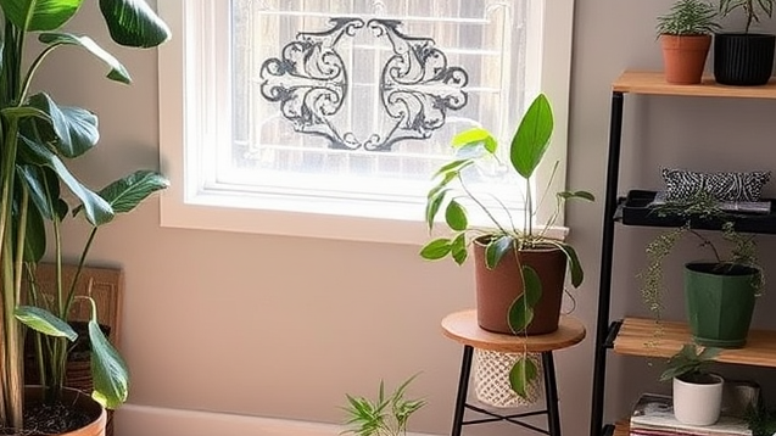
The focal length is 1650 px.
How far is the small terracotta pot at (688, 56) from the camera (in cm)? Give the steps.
Edge pixels: (658, 40), (712, 40)
Physical size ≈ 13.1 cm
Size in the image = 712 − 658 = 54 px
Depth = focal length × physical size / size in the image = 1650 × 13.1 / 54 = 400.3 cm
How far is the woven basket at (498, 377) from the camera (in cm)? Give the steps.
Edge pixels: (471, 381), (541, 381)
Physical size ≈ 18.2 cm
Size in the image = 541 − 471 = 70 px
Depth = focal length × physical size / size in the image = 1650 × 18.2 / 70 = 429.0 cm
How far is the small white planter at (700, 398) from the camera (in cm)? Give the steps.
Edge pixels: (705, 375), (705, 428)
Physical size ≈ 13.0 cm
Size in the image = 428 − 375 = 53 px
Depth = focal length × physical size / size in the image = 1650 × 13.0 / 53 = 404.7 cm
